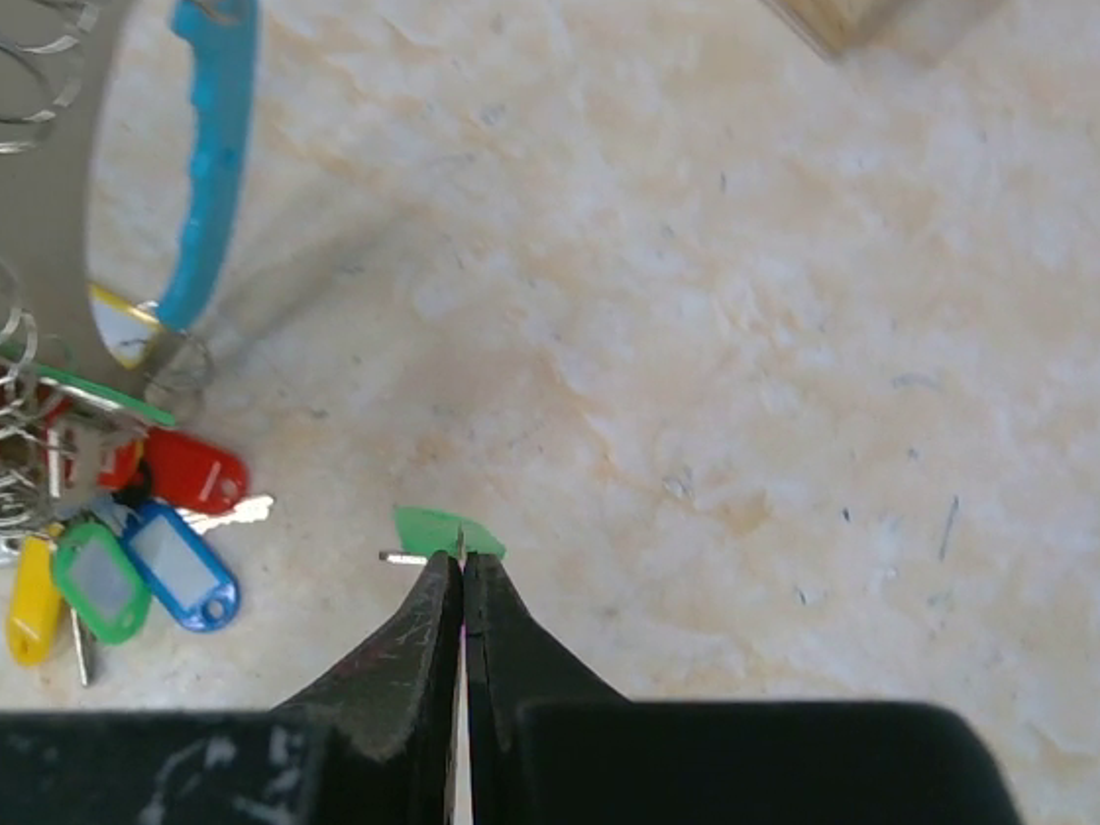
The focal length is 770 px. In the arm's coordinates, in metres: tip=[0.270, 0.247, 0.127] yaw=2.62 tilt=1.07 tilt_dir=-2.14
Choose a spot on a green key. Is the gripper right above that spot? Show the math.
Green key: at (444, 529)
Where the gripper would land: (445, 590)
Offset right in the image ≈ -0.001 m
Offset up in the image ≈ 0.020 m
Image right, in the arm's axes = (cos(yaw), sin(yaw)) = (cos(2.62), sin(2.62)) = (-0.867, 0.498)
Image up, in the arm's axes = (-sin(yaw), cos(yaw)) = (-0.498, -0.867)
Move = offset right * image right + offset up * image up = -0.001 * (-0.867, 0.498) + 0.020 * (-0.498, -0.867) = (-0.009, -0.018) m
Target = tip + move = (0.270, 0.247) + (-0.009, -0.018) = (0.261, 0.229) m
Distance to move = sqrt((-0.009)^2 + (-0.018)^2) = 0.02012 m
Lined up (within 0.02 m)? 0.02012 >= 0.02, so no
